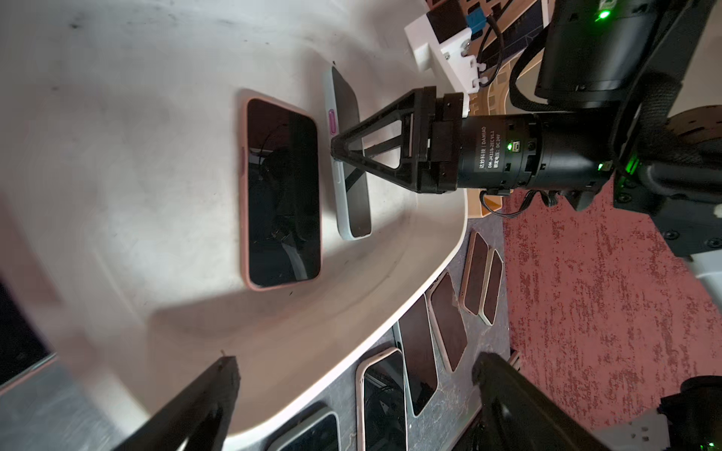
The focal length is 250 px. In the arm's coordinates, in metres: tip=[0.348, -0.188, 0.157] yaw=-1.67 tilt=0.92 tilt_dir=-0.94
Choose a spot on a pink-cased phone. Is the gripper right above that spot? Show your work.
Pink-cased phone: pixel (246, 94)
Spot straight below the gripper: (230, 306)
Offset right in the picture ≈ 0.005 m
Offset up in the picture ≈ 0.161 m
Picture right, in the arm's axes = (cos(yaw), sin(yaw)) = (cos(-1.67), sin(-1.67)) = (-0.099, -0.995)
Picture up, in the arm's axes = (-sin(yaw), cos(yaw)) = (0.995, -0.099)
Move = offset right × picture right + offset up × picture up = 0.005 × (-0.099, -0.995) + 0.161 × (0.995, -0.099) = (0.160, -0.021) m
New position = tip + move = (0.348, -0.188) + (0.160, -0.021) = (0.508, -0.209) m
Distance to move = √(0.160² + (-0.021)²) = 0.161 m
Lined up (within 0.02 m)? 0.161 ≥ 0.02, so no
